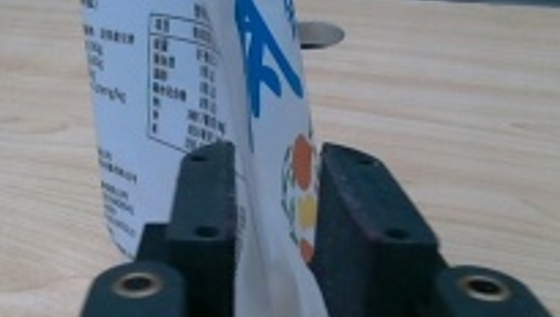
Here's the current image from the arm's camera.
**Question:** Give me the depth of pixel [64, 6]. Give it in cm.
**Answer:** 46.9 cm

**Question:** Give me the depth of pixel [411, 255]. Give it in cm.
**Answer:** 7.5 cm

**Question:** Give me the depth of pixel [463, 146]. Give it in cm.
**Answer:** 28.3 cm

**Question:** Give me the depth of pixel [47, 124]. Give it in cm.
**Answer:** 31.2 cm

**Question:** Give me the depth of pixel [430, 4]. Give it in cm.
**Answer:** 44.1 cm

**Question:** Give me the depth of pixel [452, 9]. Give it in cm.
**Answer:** 42.9 cm

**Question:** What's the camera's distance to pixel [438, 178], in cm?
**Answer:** 26.1 cm

